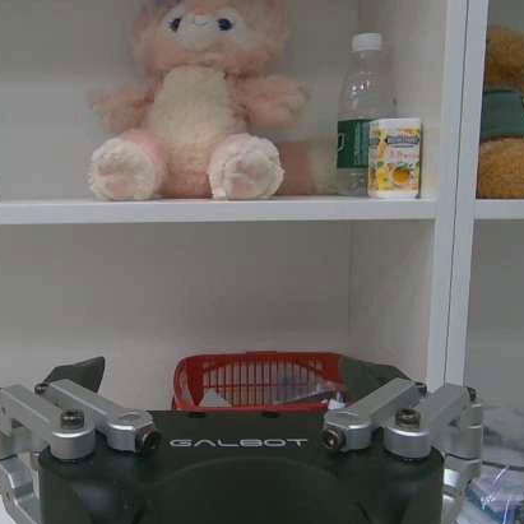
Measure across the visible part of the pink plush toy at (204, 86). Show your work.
True size ≈ 20.4 cm
Edges: (124, 86), (301, 86)
Size in pixels = 301 - 124 = 177 px
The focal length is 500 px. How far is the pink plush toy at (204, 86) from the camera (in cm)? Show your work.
Distance = focal length × true size / size in pixels = 500 × 20.4 / 177 = 57.6 cm
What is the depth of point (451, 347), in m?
0.494
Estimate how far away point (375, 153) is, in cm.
50.6
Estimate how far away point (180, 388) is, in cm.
63.1
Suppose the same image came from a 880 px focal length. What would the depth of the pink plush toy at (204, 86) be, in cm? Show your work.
Distance = focal length × true size / size in pixels = 880 × 20.4 / 177 = 101.4 cm
